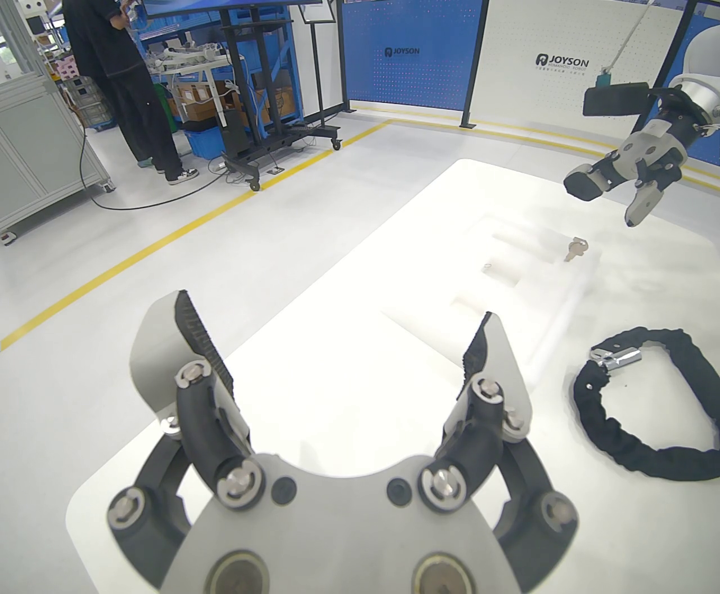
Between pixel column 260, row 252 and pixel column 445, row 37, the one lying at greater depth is pixel column 445, row 37.
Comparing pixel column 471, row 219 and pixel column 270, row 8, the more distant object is pixel column 270, row 8.
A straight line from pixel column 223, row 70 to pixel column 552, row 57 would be 8.8 feet long.
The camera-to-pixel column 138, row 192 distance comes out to 7.0 feet.
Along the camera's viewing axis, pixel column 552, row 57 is 6.6 feet out.
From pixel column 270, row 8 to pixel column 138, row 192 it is 6.2 feet.
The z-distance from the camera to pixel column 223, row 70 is 6.7 feet.
